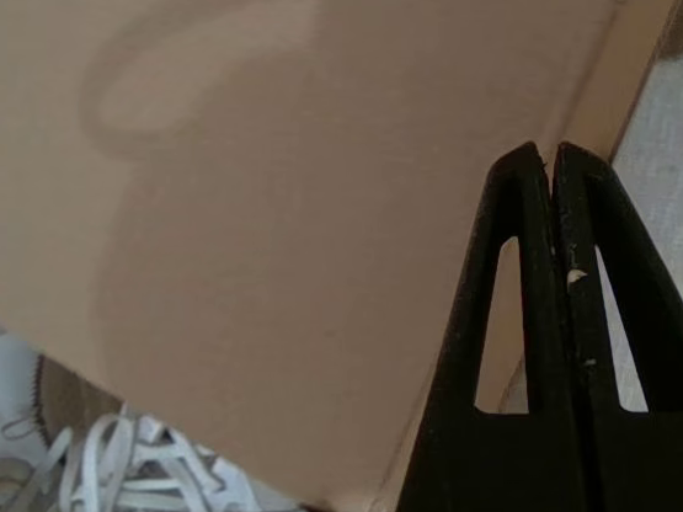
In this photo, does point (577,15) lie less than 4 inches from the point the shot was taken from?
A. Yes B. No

B

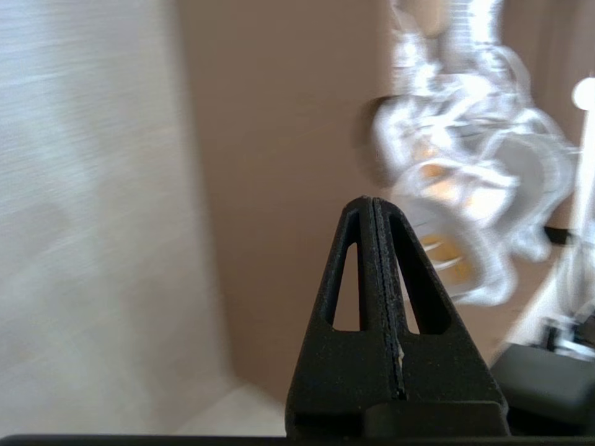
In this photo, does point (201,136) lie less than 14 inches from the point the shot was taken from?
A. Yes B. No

A

